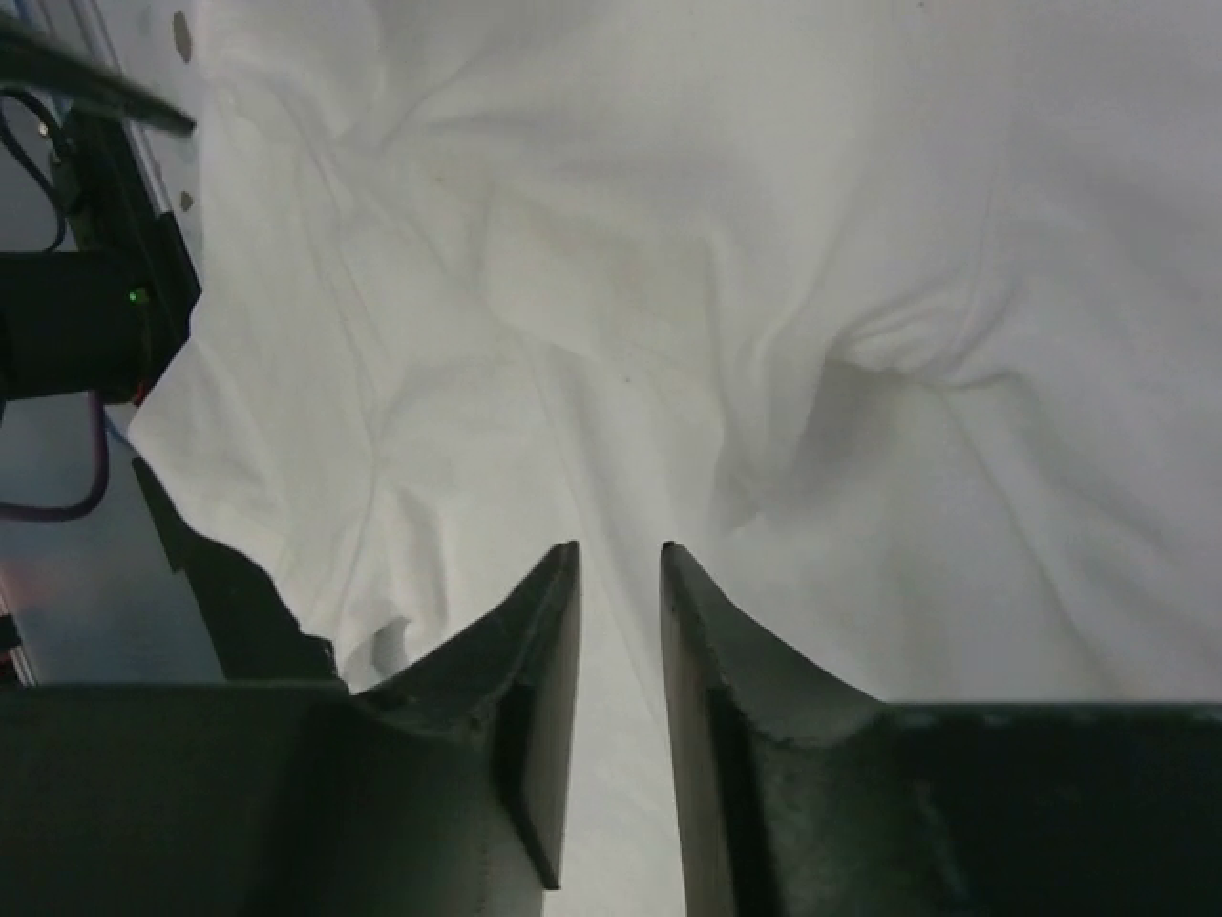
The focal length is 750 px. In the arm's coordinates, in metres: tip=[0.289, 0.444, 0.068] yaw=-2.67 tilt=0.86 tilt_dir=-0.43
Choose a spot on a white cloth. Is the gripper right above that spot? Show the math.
White cloth: pixel (829, 295)
Where the gripper would land: (741, 500)
Error right in the picture ≈ 0.021 m
Error up in the picture ≈ 0.050 m
Picture right, in the arm's axes = (cos(yaw), sin(yaw)) = (cos(-2.67), sin(-2.67)) = (-0.891, -0.454)
Picture up, in the arm's axes = (-sin(yaw), cos(yaw)) = (0.454, -0.891)
Move = error right × picture right + error up × picture up = 0.021 × (-0.891, -0.454) + 0.050 × (0.454, -0.891) = (0.004, -0.054) m
Goal = tip + move = (0.289, 0.444) + (0.004, -0.054) = (0.293, 0.390) m
Distance to move = √(0.004² + (-0.054)²) = 0.054 m
Lined up (within 0.02 m)? 0.054 ≥ 0.02, so no
